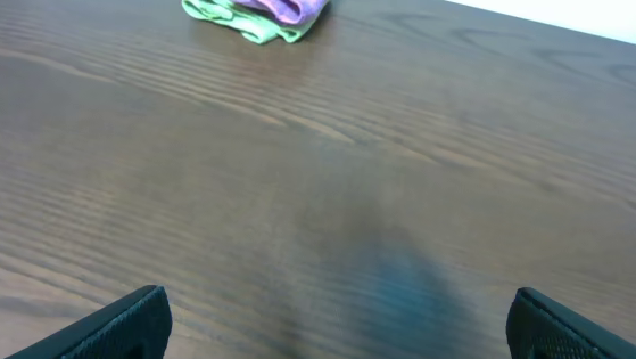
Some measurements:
1. What's the distance from my viewpoint to the surface at (x=182, y=189)? Write numbers in words.
twenty-seven centimetres
2. Depth reading at the surface at (x=340, y=302)? Write numbers in words.
twenty-three centimetres
3. Work out how far the surface at (x=291, y=221) is from the camera's viewpoint. Write numbers in words.
twenty-six centimetres
4. Distance from the surface at (x=13, y=277) to the surface at (x=182, y=189)? Write numbers in words.
ten centimetres
5. How far back from the lens is the surface at (x=13, y=277)? Write numbers in words.
twenty-two centimetres
6. Can you tell if the surface at (x=274, y=342) is closer to the camera than the surface at (x=349, y=252)? Reply YES or NO.
YES
7. What's the z-distance of the surface at (x=632, y=148) from the camera? Write numbers in words.
thirty-five centimetres
8. In three-dimensional space, how far apart are the surface at (x=349, y=252) and the surface at (x=340, y=302)? Write numbers in words.
four centimetres
